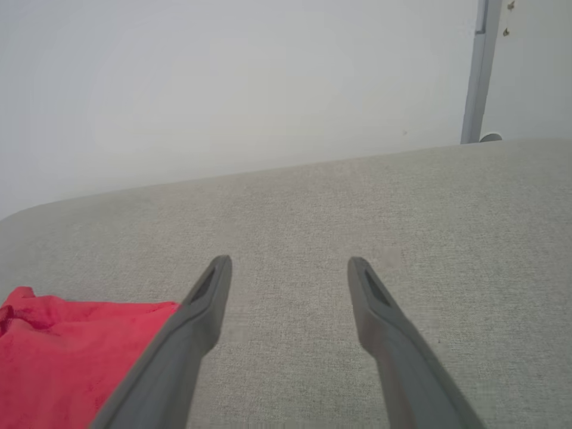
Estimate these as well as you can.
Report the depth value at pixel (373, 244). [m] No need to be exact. 0.27 m
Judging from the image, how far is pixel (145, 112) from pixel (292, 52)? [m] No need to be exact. 0.31 m
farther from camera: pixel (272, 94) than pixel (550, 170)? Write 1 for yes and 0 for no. 1
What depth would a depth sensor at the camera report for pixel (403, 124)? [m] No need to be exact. 0.54 m
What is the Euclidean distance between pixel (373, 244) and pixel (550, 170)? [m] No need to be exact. 0.22 m
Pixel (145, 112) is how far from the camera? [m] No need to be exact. 0.58 m
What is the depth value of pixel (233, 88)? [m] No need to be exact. 0.54 m
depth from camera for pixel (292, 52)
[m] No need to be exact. 0.49 m
